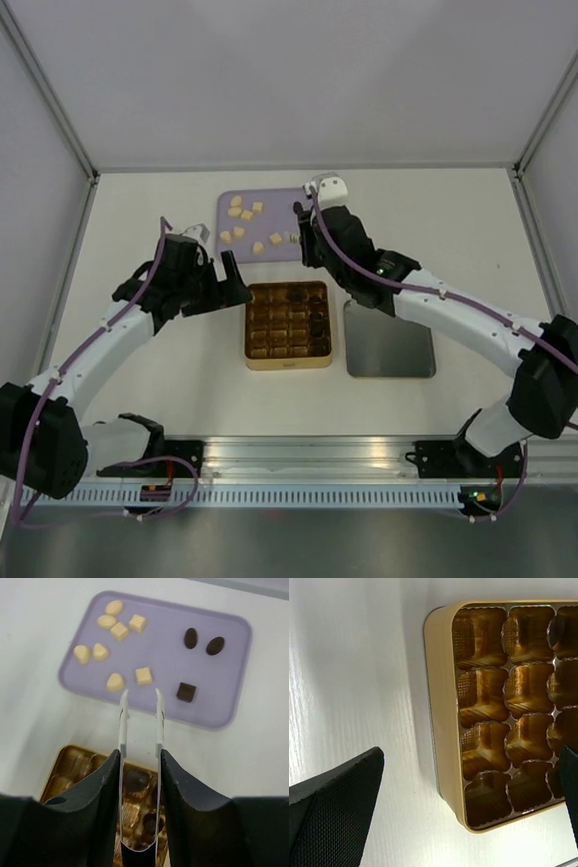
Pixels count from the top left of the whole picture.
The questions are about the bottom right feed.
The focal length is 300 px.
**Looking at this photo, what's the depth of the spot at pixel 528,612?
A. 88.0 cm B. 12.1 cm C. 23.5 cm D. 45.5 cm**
C

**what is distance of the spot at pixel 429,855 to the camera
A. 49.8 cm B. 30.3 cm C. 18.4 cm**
B

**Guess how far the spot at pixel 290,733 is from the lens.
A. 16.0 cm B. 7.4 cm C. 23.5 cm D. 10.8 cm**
C

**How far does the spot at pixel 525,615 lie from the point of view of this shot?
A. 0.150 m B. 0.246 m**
B

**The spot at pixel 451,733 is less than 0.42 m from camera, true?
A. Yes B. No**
A

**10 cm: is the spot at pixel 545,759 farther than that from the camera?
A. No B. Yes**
B

